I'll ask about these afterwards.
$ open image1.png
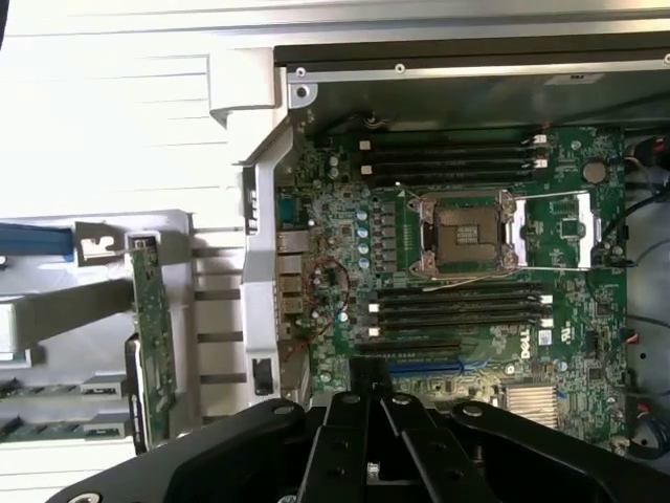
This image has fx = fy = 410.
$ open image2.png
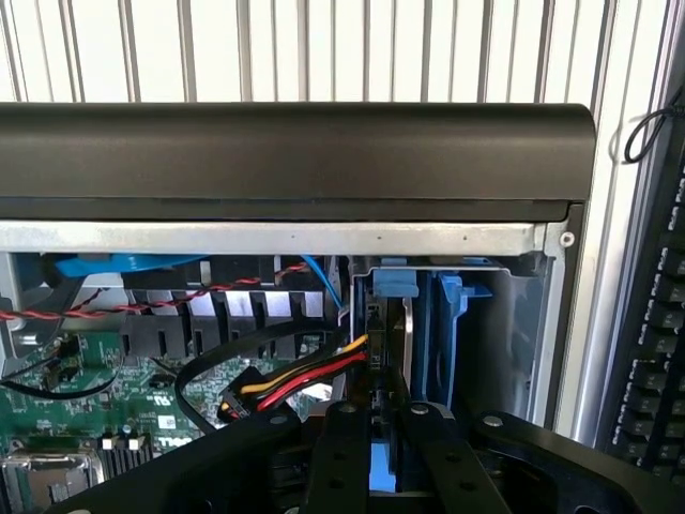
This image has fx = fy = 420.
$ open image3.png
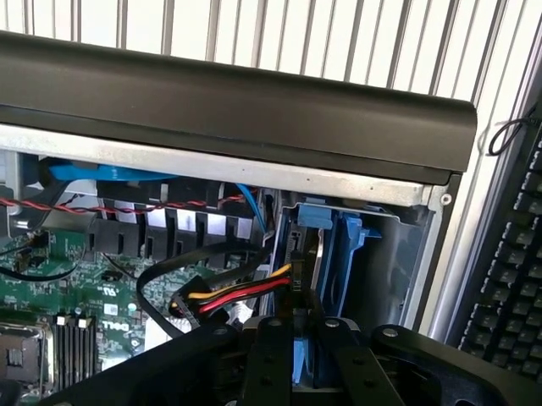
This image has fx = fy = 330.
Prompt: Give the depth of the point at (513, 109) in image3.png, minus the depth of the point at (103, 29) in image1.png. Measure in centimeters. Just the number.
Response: -6.9

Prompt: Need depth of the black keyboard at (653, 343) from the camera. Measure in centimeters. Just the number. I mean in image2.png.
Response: 29.6

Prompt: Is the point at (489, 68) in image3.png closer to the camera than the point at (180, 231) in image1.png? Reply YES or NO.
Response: YES

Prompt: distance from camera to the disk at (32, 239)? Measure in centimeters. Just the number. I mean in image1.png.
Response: 29.7

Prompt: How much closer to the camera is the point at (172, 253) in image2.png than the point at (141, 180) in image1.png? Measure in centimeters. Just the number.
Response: 23.5

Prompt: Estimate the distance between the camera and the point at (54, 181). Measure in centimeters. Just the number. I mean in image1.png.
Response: 37.7

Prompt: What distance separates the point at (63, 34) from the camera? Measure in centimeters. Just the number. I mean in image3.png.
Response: 29.2

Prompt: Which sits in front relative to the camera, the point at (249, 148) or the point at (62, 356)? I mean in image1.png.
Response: point at (249, 148)

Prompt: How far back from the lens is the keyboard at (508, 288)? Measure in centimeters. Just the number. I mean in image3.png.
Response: 30.8

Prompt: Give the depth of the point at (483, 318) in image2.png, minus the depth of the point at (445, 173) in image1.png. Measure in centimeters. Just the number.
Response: -14.4

